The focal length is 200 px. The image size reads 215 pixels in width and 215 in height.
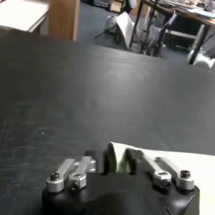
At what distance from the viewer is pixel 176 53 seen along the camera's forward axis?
356.4 cm

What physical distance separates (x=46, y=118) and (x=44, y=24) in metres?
0.90

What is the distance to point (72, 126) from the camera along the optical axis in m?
0.26

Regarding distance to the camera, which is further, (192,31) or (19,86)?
(192,31)

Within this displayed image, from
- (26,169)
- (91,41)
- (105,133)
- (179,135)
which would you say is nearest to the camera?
(26,169)

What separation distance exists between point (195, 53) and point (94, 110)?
2378 millimetres

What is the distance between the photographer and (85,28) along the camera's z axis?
365.2 cm

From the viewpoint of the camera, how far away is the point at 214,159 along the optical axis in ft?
0.82

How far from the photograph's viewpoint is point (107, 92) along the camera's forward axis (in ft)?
1.14

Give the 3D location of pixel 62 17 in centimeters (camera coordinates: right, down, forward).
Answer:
(-22.8, -45.0, 98.0)

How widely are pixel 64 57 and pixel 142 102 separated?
199 mm

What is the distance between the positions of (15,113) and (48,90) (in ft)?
0.24

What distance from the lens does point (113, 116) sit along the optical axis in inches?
11.68

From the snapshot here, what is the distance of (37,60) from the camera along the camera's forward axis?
0.39 meters

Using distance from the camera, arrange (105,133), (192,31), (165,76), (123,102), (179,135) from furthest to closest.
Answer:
(192,31) > (165,76) > (123,102) > (179,135) > (105,133)

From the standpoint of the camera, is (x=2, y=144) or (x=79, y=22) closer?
(x=2, y=144)

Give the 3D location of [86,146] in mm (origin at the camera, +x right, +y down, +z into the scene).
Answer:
(-25, 47, 237)

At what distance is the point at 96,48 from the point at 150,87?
0.637 feet

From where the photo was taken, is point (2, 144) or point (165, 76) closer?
point (2, 144)

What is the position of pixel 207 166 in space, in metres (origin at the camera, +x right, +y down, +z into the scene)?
(0.125, 0.073, 0.246)

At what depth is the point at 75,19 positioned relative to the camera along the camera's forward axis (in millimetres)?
898

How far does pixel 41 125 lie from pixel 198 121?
0.26 meters

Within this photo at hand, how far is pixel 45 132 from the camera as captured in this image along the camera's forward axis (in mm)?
241
